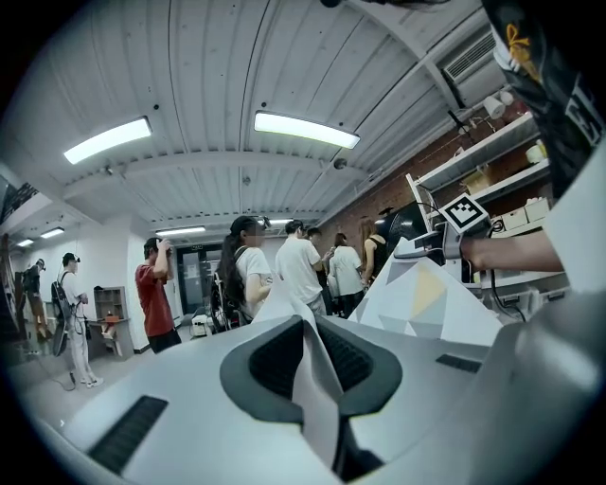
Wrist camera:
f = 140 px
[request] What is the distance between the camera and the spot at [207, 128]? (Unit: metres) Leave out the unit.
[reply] 1.23
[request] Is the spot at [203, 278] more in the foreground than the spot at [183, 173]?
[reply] No
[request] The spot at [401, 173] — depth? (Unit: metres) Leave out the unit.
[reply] 2.15
